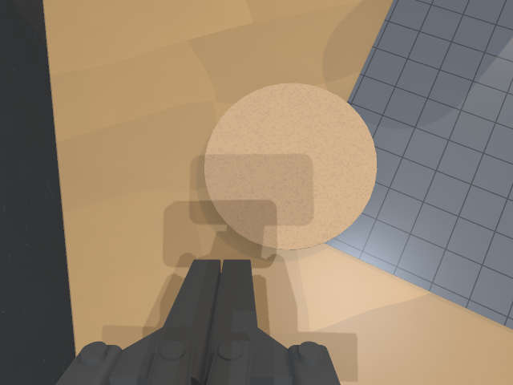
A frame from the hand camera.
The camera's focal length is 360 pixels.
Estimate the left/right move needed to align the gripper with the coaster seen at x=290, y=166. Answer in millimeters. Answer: 30 millimeters right or so.
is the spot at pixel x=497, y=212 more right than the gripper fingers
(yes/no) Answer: Yes.
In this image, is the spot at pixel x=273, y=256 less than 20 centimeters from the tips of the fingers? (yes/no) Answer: Yes.
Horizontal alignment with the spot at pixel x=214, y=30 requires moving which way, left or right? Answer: Left, no doubt.
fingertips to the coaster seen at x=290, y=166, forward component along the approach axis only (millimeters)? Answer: 108 millimeters ahead.
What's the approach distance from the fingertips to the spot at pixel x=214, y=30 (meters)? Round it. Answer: 0.17 meters more.
